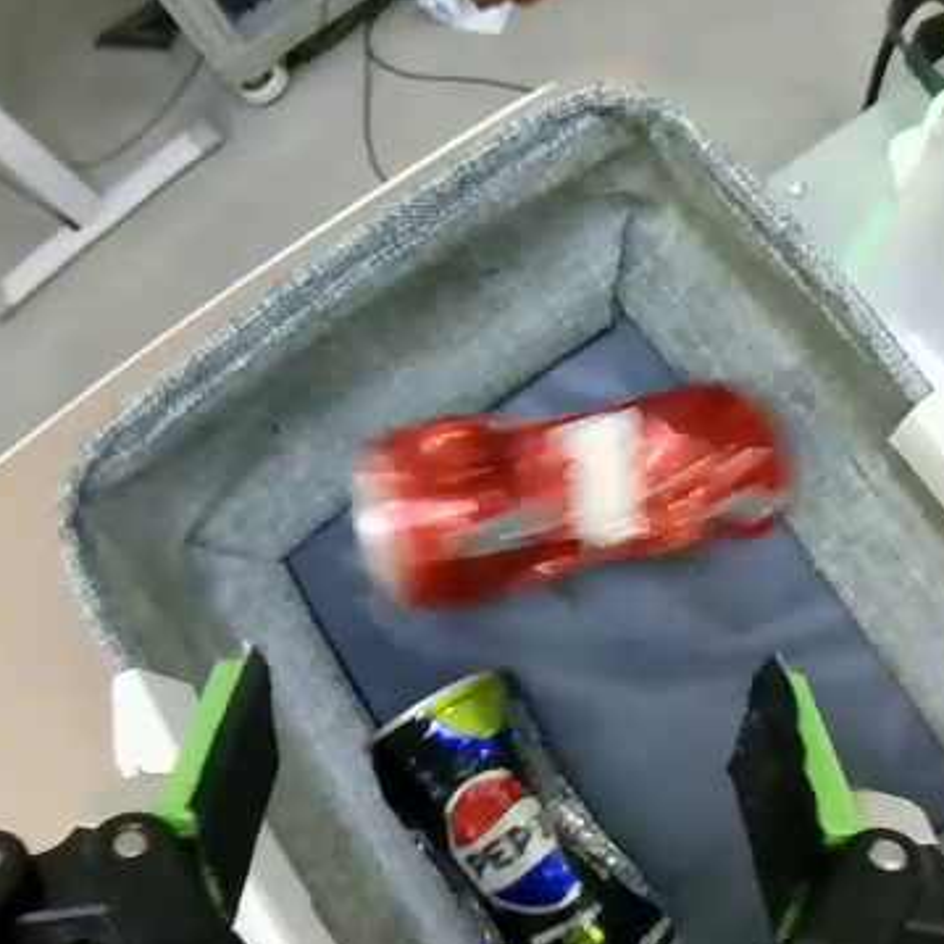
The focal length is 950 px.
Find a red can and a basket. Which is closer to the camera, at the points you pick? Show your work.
Red can: pixel (577, 495), depth: about 27.4 cm
Basket: pixel (385, 324), depth: about 30.8 cm
Depths: 27.4 < 30.8
Closer: red can
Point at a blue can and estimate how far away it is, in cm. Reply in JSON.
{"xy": [514, 837], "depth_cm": 26.5}
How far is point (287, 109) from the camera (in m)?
1.46
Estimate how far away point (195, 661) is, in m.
0.29
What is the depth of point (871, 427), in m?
0.27
